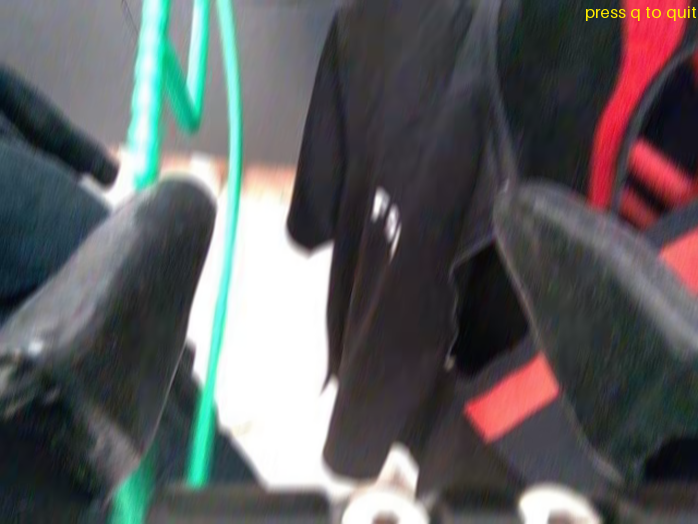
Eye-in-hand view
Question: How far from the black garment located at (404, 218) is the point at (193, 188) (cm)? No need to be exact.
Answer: It comes to 23 cm.

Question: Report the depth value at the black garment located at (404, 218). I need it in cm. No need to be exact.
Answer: 31 cm, roughly.

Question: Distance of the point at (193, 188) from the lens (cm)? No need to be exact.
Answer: Depth: 9 cm.

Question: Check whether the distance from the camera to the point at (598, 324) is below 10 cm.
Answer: yes

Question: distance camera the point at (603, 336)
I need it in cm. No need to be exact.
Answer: The point at (603, 336) sits about 7 cm away.

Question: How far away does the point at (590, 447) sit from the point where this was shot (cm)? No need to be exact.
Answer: Maybe 7 cm.

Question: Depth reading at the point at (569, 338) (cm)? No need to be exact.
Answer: It's 8 cm away.

